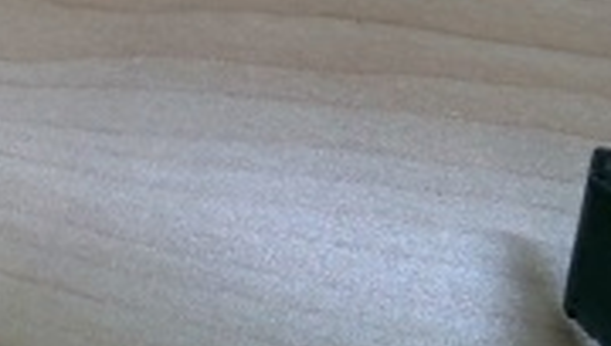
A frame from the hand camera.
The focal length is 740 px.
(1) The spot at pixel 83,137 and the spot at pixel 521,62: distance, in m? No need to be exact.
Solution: A straight line from the spot at pixel 83,137 to the spot at pixel 521,62 would be 0.07 m long.
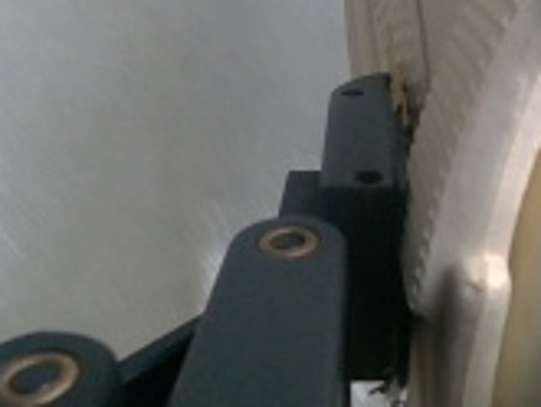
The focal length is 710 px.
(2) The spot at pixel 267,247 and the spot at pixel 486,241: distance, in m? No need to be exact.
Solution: A straight line from the spot at pixel 267,247 to the spot at pixel 486,241 would be 0.02 m long.
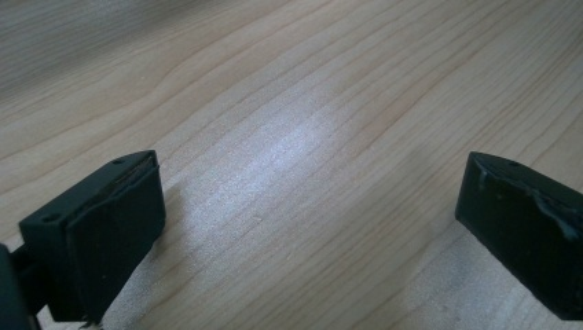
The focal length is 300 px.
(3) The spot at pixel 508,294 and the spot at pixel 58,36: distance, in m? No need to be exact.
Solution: A straight line from the spot at pixel 508,294 to the spot at pixel 58,36 would be 0.20 m long.
